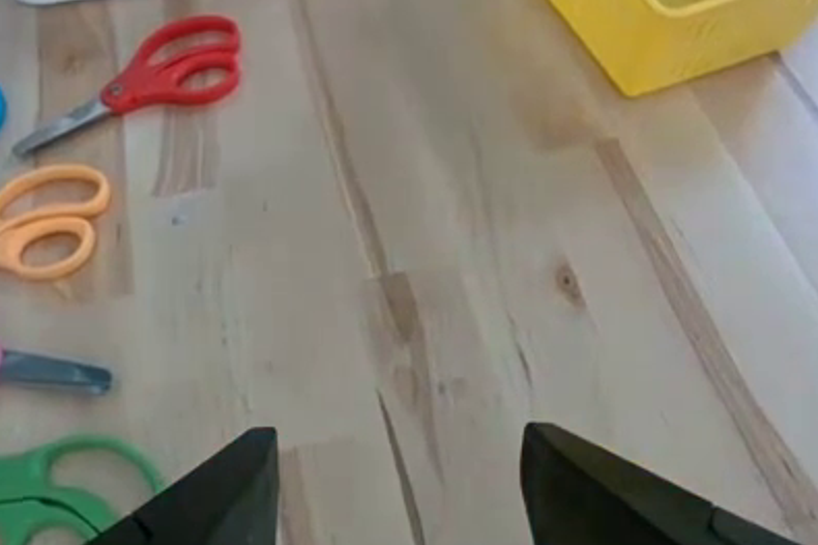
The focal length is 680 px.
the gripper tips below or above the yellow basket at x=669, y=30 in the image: Below
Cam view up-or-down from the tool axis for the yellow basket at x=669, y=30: Up
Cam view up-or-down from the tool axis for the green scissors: Down
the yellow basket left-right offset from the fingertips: 117 millimeters right
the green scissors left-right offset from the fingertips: 134 millimeters left
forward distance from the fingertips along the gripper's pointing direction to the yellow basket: 199 millimeters
